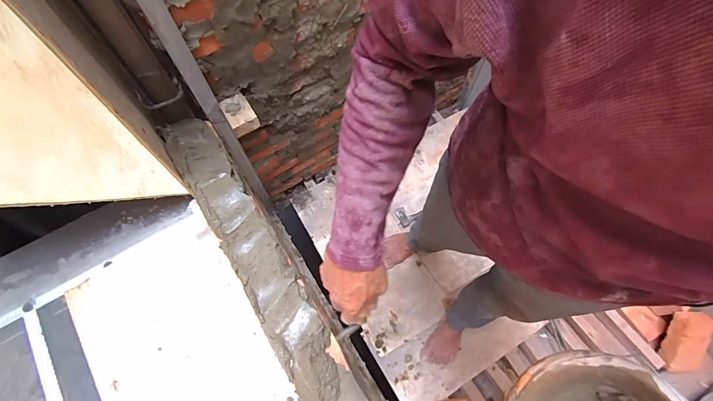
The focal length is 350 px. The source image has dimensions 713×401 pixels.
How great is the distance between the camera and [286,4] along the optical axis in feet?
2.208

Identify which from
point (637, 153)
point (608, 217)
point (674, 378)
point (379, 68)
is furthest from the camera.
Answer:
point (674, 378)

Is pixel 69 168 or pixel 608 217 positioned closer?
pixel 608 217

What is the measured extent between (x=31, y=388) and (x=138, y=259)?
1.334 feet

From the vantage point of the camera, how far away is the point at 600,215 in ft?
0.828

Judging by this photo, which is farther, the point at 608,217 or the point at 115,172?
the point at 115,172

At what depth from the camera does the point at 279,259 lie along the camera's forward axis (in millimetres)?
630

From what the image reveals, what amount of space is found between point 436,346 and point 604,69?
104.7 cm

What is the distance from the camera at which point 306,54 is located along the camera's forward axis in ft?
2.666

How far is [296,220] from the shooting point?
4.541ft

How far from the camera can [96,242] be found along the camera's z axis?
46.23 inches

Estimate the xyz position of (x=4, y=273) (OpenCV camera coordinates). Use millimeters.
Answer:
(-1104, 228, 1087)

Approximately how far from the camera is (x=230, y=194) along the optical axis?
0.678 meters

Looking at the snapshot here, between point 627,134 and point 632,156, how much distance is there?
0.041 ft

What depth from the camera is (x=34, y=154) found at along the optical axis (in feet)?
3.092

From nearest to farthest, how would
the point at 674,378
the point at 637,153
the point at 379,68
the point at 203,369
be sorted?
1. the point at 637,153
2. the point at 379,68
3. the point at 203,369
4. the point at 674,378

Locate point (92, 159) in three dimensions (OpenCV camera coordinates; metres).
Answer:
(-0.790, -0.123, 1.037)

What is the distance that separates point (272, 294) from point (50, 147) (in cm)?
87.1

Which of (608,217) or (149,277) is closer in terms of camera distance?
(608,217)

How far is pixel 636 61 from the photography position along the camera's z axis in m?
0.160

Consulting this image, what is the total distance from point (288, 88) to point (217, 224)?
40.9cm

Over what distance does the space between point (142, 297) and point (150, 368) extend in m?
0.203

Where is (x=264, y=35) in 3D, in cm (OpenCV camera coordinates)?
(-18.8, -33.7, 70.7)
